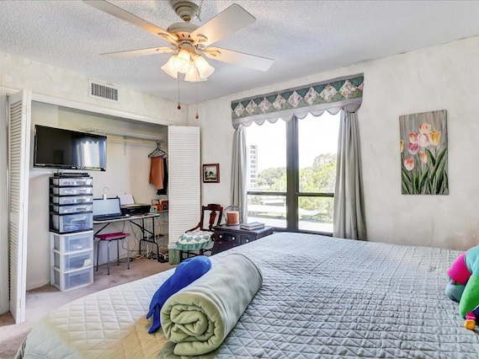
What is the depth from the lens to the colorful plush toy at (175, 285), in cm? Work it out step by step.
Edges: (210, 259), (148, 331)
Real size across the line of sight ≈ 42.7 cm
Apparent size = sqrt((210 - 148)^2 + (331 - 259)^2) = 95 px
Focal length ≈ 270 px
Distance from the camera = focal length * real size / apparent size = 270 * 42.7 / 95 = 121.4 cm
